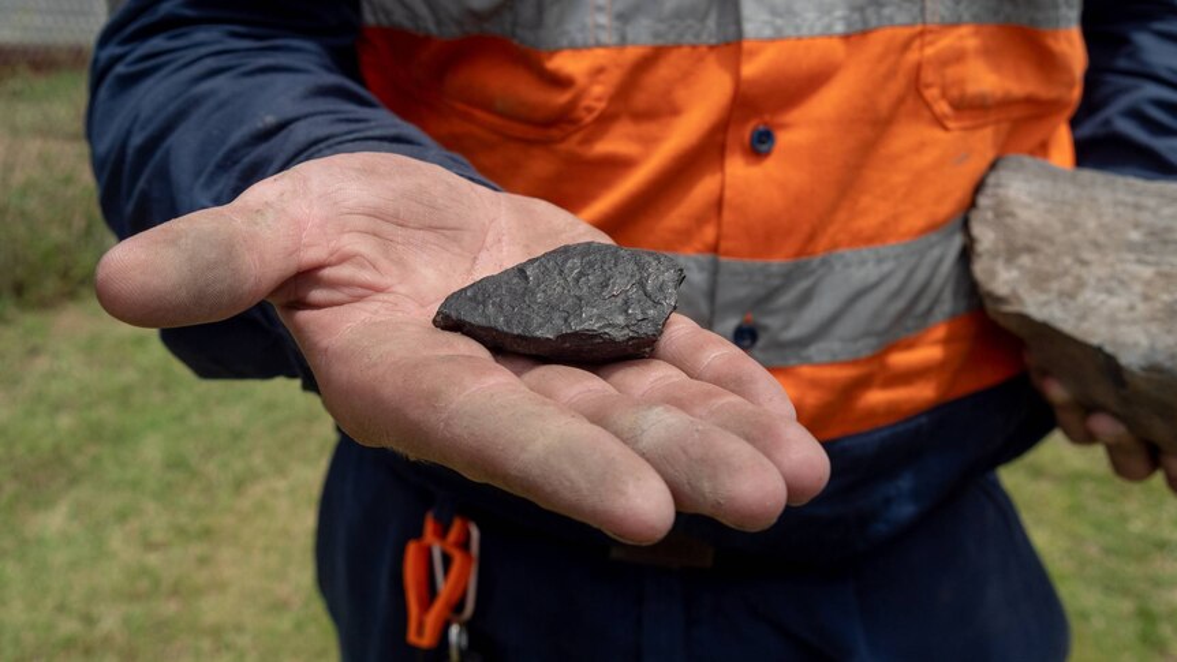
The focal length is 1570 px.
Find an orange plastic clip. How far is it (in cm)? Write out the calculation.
Pixel: (443, 576)
Endpoints: (422, 647), (455, 516)
Span in pixels = √((455 - 422)² + (647 - 516)²) = 135 px
True span ≈ 6.5 cm
Depth = focal length × true span / span in pixels = 1570 × 6.5 / 135 = 75.6 cm
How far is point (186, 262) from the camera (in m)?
0.61
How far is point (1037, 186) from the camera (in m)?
0.80
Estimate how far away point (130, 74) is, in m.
0.75
